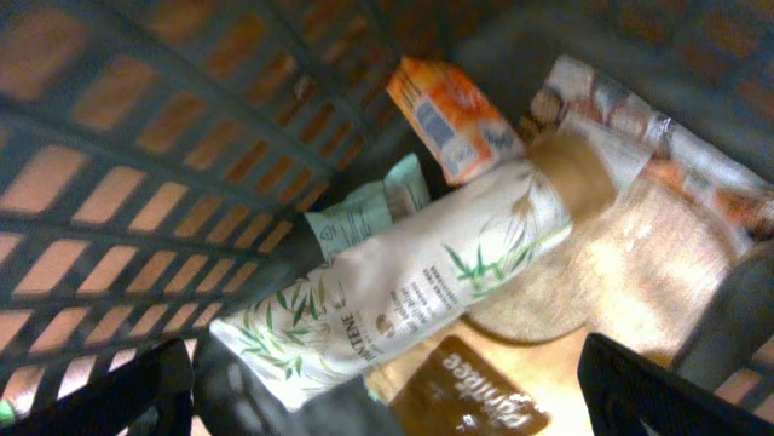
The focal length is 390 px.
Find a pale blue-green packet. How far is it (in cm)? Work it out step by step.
Location: (385, 200)
Edges: (315, 238), (422, 178)
Span in pixels = √((422 − 315)² + (238 − 178)²) = 123 px
True span ≈ 7.5 cm
Distance from the camera = focal length × true span / span in pixels = 390 × 7.5 / 123 = 23.8 cm
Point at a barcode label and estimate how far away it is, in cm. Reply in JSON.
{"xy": [437, 127], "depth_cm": 21.1}
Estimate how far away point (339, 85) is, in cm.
19.4
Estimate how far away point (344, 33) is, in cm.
17.5
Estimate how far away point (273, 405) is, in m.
0.267
